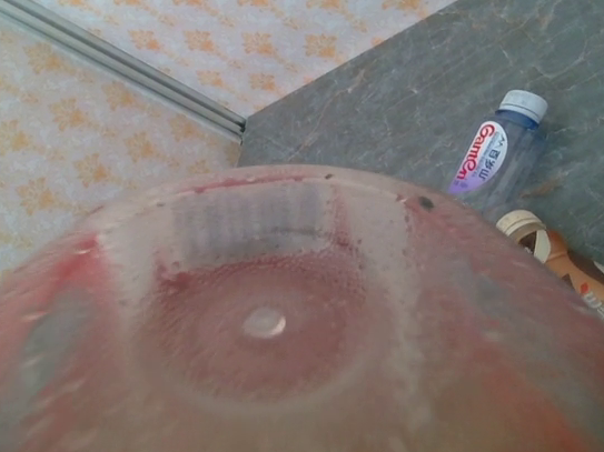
- Which way, left or right, should a helper shove the blue-labelled bottle at [504, 151], as seen by the camera, so the gap between it and the gripper grows?
Options: left | right
- right
- To move the blue-labelled bottle at [504, 151] toward the middle of the image, do I slide it right or left?
Options: right | left
- left
